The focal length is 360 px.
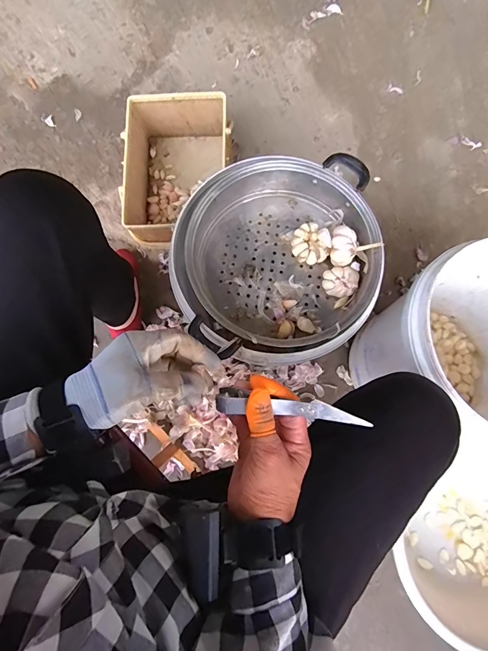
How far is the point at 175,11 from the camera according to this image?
92.9cm

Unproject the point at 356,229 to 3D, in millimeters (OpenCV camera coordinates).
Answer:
(172, -147, 545)

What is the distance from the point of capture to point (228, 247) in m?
0.57

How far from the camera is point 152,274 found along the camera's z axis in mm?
897

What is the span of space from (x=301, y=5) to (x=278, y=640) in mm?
1230

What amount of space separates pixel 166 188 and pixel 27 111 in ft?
1.43

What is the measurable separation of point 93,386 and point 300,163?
0.41 m

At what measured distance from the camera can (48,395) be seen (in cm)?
30.0

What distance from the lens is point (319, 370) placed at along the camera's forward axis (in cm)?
82.7

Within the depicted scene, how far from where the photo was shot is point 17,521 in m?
0.27

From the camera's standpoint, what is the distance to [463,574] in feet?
2.29

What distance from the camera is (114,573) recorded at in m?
0.26

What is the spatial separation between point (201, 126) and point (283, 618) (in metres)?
0.93

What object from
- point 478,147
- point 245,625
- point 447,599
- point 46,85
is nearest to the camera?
point 245,625

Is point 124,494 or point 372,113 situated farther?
point 372,113

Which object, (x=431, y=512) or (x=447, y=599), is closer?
(x=447, y=599)

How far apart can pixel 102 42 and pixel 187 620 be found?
4.022 feet

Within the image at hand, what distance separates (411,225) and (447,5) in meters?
0.55

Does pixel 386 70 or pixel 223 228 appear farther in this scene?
pixel 386 70

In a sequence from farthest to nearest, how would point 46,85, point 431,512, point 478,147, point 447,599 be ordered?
point 46,85, point 478,147, point 431,512, point 447,599

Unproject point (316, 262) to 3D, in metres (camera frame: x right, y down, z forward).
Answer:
(0.114, -0.099, 0.562)

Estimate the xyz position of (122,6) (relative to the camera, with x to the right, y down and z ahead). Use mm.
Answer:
(-321, -842, 940)

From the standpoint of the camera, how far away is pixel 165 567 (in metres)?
0.30
